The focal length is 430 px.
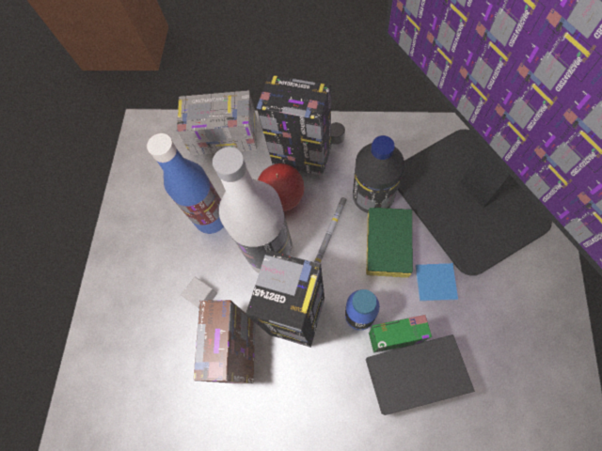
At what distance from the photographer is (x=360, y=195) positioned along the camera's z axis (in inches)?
26.22

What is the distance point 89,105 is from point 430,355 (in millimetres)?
1655

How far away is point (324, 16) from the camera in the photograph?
1.784 m

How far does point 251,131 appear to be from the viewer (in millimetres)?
719

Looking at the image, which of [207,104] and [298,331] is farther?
[207,104]

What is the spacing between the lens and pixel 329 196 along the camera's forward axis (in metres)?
0.724

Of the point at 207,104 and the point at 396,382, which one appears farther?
the point at 207,104

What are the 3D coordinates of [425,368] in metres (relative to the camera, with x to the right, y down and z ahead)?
(0.165, 0.190, 0.573)

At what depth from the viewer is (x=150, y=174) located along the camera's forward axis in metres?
0.766

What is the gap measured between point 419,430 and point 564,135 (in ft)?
1.353

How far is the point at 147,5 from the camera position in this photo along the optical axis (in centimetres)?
162.3

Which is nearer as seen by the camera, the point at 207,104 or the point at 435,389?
the point at 435,389

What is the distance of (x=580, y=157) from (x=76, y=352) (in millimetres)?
720

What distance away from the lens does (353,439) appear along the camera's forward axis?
0.590m

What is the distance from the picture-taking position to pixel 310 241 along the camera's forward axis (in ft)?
2.291

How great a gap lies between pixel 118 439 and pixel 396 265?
47.2cm

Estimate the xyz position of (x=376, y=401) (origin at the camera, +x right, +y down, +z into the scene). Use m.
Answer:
(0.106, 0.247, 0.605)
